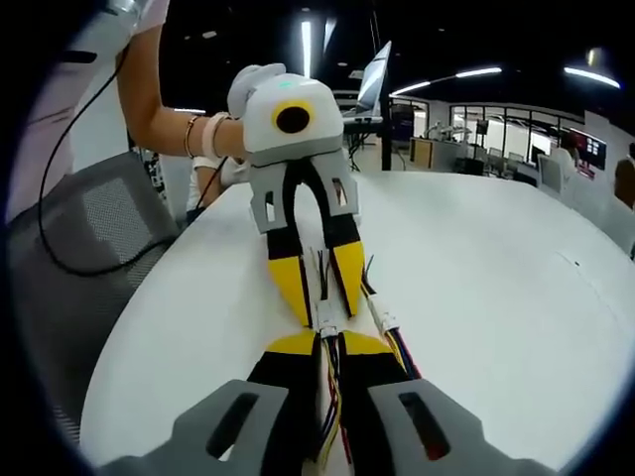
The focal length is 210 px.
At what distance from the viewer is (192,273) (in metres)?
0.193

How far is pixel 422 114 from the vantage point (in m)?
5.127

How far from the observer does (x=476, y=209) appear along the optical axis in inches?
12.15

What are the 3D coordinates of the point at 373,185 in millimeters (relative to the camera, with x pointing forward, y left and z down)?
(430, -106, -120)

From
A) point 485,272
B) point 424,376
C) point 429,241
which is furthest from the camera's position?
point 429,241

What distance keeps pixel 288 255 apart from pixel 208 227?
0.219 meters

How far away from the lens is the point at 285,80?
0.386 ft

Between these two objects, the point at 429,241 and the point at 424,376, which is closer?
the point at 424,376

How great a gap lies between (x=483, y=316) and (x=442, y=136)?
5983 mm

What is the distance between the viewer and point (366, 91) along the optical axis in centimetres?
55.9

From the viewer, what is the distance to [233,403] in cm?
4.6

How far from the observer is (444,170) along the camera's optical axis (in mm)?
4386

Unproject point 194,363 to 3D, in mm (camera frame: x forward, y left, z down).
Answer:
(105, 88, 83)

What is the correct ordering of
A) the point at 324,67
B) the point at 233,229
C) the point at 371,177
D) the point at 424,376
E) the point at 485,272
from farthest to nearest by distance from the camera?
1. the point at 324,67
2. the point at 371,177
3. the point at 233,229
4. the point at 485,272
5. the point at 424,376

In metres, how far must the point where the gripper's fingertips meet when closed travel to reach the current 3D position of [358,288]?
0.028

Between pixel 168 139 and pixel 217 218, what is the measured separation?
16.6cm

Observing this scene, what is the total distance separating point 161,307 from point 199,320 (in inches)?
2.11

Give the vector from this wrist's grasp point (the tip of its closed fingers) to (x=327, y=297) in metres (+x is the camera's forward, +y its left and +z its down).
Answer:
(0.034, 0.008, -0.012)

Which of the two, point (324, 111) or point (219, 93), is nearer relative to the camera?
point (324, 111)

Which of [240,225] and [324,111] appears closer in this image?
[324,111]

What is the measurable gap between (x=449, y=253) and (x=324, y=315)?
15.5cm

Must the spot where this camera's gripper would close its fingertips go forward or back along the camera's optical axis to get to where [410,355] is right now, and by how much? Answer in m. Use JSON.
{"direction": "back", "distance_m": 0.022}

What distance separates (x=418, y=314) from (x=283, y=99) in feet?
0.583

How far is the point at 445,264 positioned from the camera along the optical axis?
0.185 m

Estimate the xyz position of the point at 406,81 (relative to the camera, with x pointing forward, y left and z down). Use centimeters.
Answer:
(440.6, -237.4, -464.1)

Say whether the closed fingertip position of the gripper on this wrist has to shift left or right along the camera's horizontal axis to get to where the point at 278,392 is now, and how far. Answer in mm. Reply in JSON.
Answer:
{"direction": "left", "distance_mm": 26}

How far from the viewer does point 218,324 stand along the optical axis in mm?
137
